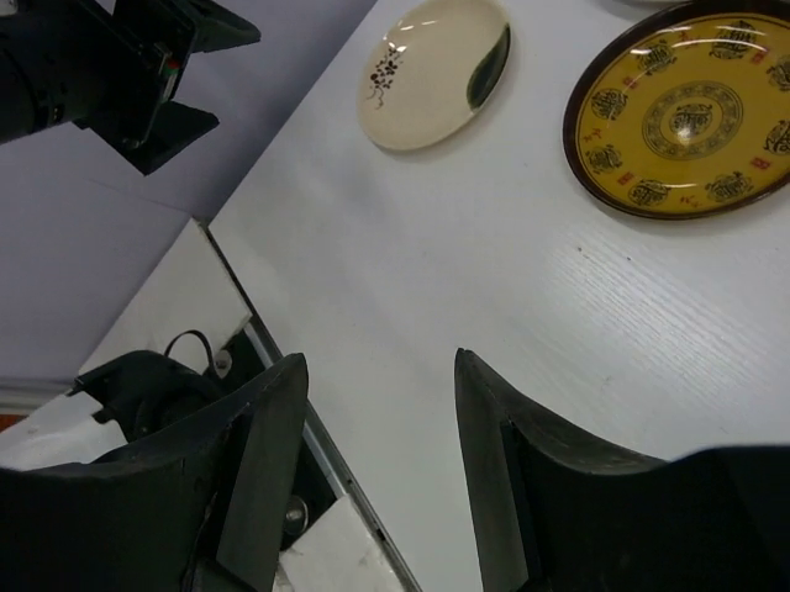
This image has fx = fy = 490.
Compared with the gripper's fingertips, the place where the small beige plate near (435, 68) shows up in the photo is higher.
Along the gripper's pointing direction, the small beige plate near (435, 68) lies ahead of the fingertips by 35.6 cm.
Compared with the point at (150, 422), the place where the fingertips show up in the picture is higher.
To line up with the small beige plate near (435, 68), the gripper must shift right.
